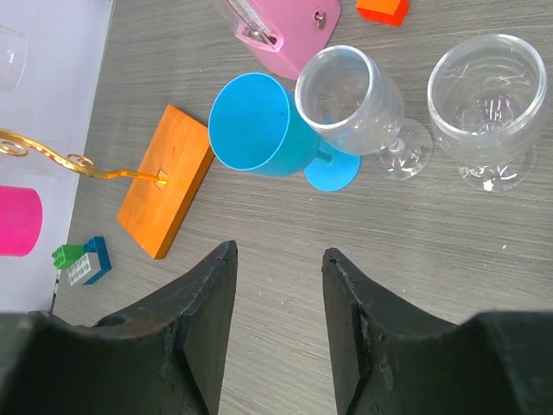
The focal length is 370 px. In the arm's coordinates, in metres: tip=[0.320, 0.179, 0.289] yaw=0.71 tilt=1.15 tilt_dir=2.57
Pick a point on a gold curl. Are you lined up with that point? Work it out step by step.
Gold curl: pixel (9, 143)
Going straight down, the gripper lands at: (426, 267)
Error right in the picture ≈ -0.371 m
Error up in the picture ≈ 0.129 m
Picture right, in the arm's axes = (cos(yaw), sin(yaw)) = (cos(0.71), sin(0.71)) = (0.758, 0.652)
Picture up, in the arm's axes = (-sin(yaw), cos(yaw)) = (-0.652, 0.758)
Move = error right × picture right + error up × picture up = -0.371 × (0.758, 0.652) + 0.129 × (-0.652, 0.758) = (-0.365, -0.144) m
Target = tip + move = (0.320, 0.179) + (-0.365, -0.144) = (-0.045, 0.035) m
Length of the move = √((-0.365)² + (-0.144)²) = 0.392 m
Lined up (within 0.02 m)? 0.392 ≥ 0.02, so no
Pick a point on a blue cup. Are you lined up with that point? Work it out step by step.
Blue cup: pixel (266, 143)
Going straight down, the gripper lands at: (426, 267)
Error right in the picture ≈ -0.124 m
Error up in the picture ≈ 0.121 m
Picture right, in the arm's axes = (cos(yaw), sin(yaw)) = (cos(0.71), sin(0.71)) = (0.758, 0.652)
Picture up, in the arm's axes = (-sin(yaw), cos(yaw)) = (-0.652, 0.758)
Move = error right × picture right + error up × picture up = -0.124 × (0.758, 0.652) + 0.121 × (-0.652, 0.758) = (-0.173, 0.011) m
Target = tip + move = (0.320, 0.179) + (-0.173, 0.011) = (0.147, 0.190) m
Length of the move = √((-0.173)² + 0.011²) = 0.173 m
Lined up (within 0.02 m)? 0.173 ≥ 0.02, so no
